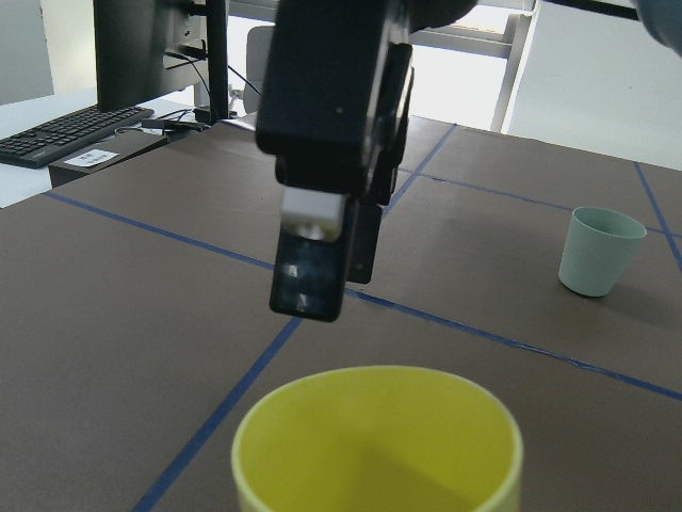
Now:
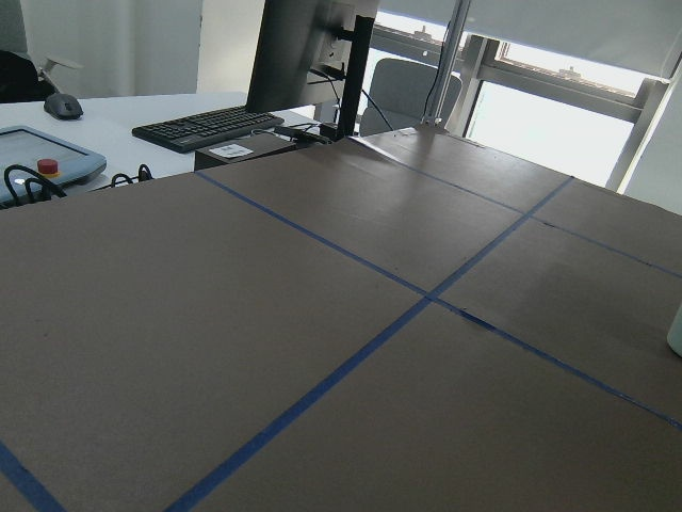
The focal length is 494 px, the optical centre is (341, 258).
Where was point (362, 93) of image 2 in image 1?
[230, 70]
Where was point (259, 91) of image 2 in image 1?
[110, 85]
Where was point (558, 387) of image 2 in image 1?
[462, 353]
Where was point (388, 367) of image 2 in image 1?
[286, 376]
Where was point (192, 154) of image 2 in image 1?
[46, 169]
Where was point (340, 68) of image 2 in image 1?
[200, 47]
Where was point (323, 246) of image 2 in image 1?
[203, 252]
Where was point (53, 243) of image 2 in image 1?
out of view
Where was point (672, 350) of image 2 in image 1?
[565, 286]
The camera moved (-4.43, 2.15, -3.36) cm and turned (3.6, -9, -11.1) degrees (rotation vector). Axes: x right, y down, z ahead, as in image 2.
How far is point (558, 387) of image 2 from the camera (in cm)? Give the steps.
In image 1: (462, 353)
Lens distortion: small
Without the rotation = (462, 353) rotated by (-3.6, 9, 11.1) degrees = (525, 422)
Shift in y = 422 − 387 = 35 px
Pixels from centre = 422 − 258 = 164 px
Depth = (focal length × move down − pixels from centre × move ahead) ÷ shift = (494 × 2.15 − 164 × (-3.36)) ÷ 35 = (1062.1 − (-551.04)) ÷ 35 = 1613.14 ÷ 35 = 46.1 cm
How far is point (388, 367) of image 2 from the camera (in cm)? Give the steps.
In image 1: (286, 376)
Lens distortion: small
Without the rotation = (286, 376) rotated by (-3.6, 9, 11.1) degrees = (338, 403)
Shift in x = 338 − 388 = -50 px
Pixels from centre = 338 − 341 = -3 px
Depth = (focal length × move right − pixels from centre × move ahead) ÷ shift = (494 × (-4.43) − (-3) × (-3.36)) ÷ (-50) = (-2188.42 − 10.08) ÷ (-50) = -2198.5 ÷ (-50) = 44.0 cm
